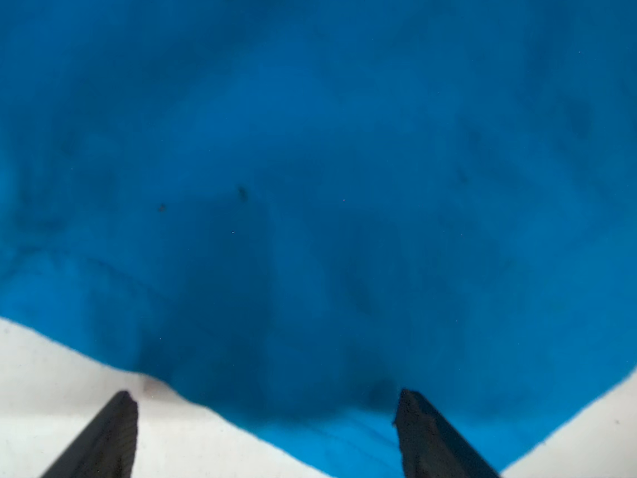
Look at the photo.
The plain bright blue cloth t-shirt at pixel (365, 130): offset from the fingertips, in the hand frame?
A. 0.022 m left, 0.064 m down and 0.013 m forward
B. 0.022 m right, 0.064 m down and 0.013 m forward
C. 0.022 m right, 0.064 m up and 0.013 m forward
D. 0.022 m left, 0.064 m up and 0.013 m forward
C
